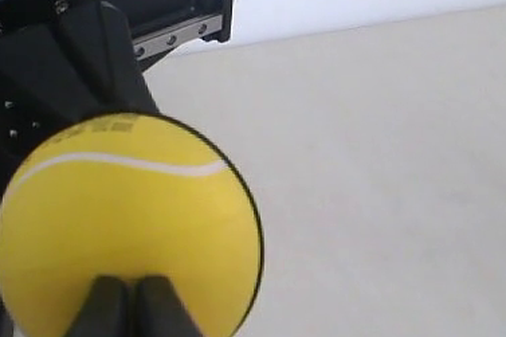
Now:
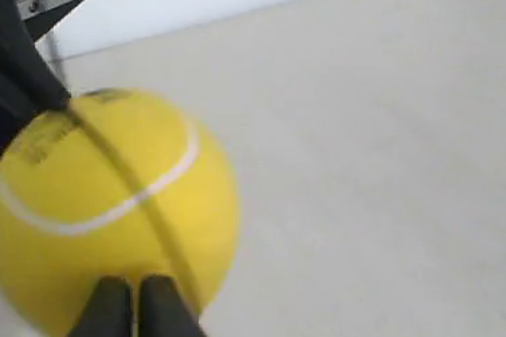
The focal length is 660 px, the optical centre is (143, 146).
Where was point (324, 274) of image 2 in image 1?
[381, 335]
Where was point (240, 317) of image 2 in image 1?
out of view
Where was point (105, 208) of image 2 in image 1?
moved
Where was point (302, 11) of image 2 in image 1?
[386, 37]
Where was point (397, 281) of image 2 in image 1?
out of view
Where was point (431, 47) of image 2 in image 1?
out of view
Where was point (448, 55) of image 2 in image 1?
out of view
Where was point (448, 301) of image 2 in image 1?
out of view
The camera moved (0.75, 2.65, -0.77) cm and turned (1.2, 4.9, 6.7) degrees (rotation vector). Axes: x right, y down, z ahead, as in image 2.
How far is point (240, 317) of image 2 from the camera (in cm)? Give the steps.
In image 1: out of view, so can't triangulate
Depth by eye ≈ 41.0 cm
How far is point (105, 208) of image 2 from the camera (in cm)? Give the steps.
In image 1: it moved, so can't triangulate
Depth by eye ≈ 11.9 cm
